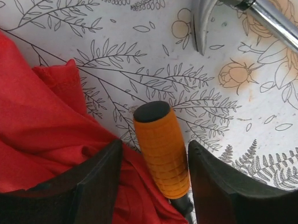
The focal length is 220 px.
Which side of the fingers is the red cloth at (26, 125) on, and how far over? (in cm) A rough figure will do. 6 centimetres left
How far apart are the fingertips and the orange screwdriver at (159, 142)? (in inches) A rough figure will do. 1 inch
